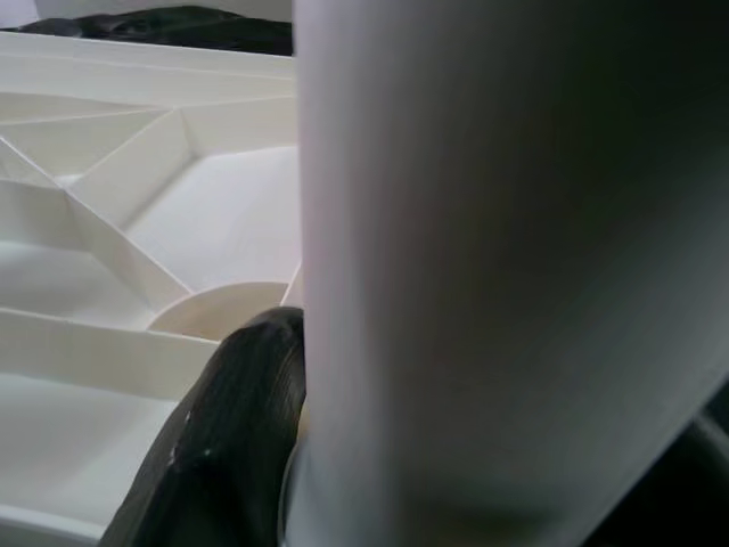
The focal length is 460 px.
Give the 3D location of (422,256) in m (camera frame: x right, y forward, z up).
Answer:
(0.006, 0.051, 0.001)

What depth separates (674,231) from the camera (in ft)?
0.155

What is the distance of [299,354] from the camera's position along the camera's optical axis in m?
0.071

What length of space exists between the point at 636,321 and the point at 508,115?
30 millimetres

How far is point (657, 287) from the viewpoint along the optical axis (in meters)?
0.051

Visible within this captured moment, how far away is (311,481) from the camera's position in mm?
67

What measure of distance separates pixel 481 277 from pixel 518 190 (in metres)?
0.011

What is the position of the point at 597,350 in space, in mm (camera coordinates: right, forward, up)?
(29, 57, -10)

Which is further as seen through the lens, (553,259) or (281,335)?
(281,335)

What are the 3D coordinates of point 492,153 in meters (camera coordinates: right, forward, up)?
(0.013, 0.045, 0.011)

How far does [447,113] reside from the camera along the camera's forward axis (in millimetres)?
44

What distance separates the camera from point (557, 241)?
48mm

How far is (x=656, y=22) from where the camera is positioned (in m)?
0.039

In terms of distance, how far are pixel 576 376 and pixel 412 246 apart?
29 mm

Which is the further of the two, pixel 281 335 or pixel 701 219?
pixel 281 335

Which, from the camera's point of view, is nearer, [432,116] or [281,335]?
[432,116]

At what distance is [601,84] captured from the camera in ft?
0.134

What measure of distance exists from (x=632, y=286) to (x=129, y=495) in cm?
6.7

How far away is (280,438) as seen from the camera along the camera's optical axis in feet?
0.213

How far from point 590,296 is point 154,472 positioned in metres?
0.056

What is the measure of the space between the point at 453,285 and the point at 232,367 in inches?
1.34
